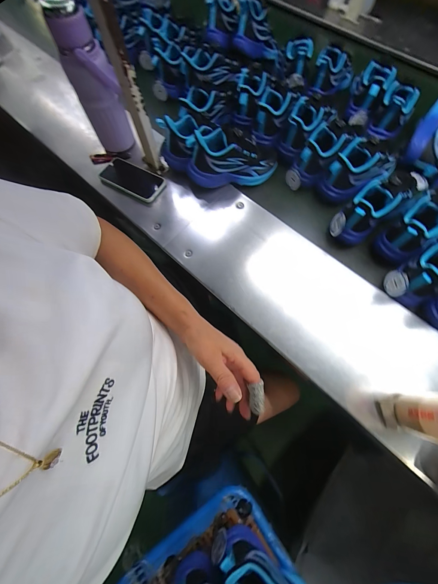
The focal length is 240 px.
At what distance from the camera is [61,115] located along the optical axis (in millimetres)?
827

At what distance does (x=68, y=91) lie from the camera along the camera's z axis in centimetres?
79.5

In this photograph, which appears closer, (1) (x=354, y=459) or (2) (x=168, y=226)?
(2) (x=168, y=226)

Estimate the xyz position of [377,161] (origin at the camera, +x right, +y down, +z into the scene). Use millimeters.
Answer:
(353, -291, 508)

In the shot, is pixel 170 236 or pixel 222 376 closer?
pixel 222 376

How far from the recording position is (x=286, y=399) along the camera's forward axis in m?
0.583

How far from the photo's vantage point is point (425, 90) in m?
0.733

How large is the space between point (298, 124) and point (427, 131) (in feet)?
1.111

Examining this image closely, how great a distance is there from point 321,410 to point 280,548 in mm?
585

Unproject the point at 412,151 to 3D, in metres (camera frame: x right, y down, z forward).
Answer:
(0.479, -0.349, 0.560)

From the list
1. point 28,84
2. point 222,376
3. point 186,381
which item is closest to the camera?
point 222,376

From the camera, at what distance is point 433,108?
56.6 centimetres

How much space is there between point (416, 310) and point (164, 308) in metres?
0.494

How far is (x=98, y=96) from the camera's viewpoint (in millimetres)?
501

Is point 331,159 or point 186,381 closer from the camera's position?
point 186,381

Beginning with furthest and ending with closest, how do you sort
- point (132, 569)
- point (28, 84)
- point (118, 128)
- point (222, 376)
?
point (28, 84) > point (118, 128) > point (132, 569) > point (222, 376)

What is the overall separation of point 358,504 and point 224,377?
91.2 centimetres

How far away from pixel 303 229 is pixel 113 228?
446 mm

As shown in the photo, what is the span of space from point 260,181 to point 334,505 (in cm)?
107.8

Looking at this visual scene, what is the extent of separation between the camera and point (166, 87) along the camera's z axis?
0.708m

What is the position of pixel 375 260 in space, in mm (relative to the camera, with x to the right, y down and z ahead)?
(354, -72, 523)

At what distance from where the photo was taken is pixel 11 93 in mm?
867

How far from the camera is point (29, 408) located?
0.143m
